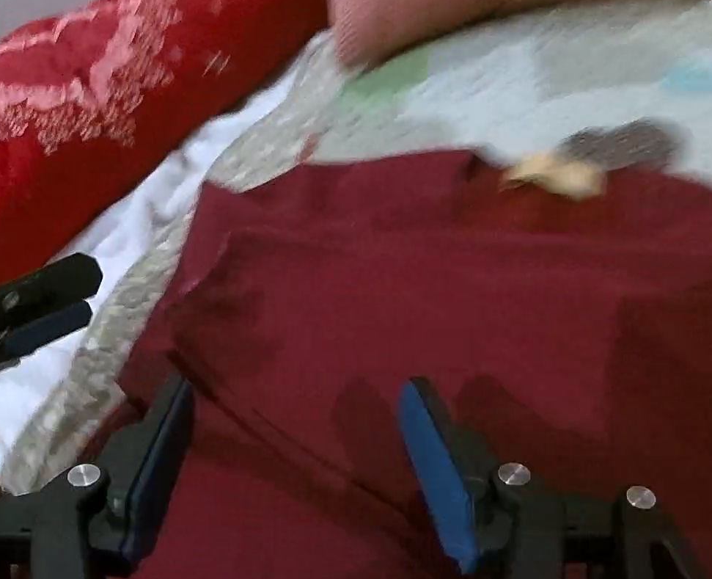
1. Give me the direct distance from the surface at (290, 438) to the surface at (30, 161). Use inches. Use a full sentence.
The surface at (30, 161) lies at a distance from the surface at (290, 438) of about 14.6 inches.
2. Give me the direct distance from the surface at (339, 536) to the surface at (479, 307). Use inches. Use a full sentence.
The surface at (479, 307) lies at a distance from the surface at (339, 536) of about 3.9 inches.
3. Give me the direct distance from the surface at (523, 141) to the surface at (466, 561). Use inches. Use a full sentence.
The surface at (466, 561) lies at a distance from the surface at (523, 141) of about 9.5 inches.
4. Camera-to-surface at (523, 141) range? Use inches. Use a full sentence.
The scene depth at the surface at (523, 141) is 9.9 inches.
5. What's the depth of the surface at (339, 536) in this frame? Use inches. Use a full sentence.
The surface at (339, 536) appears at a camera distance of 5.5 inches.
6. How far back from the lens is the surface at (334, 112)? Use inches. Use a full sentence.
The surface at (334, 112) appears at a camera distance of 13.4 inches.
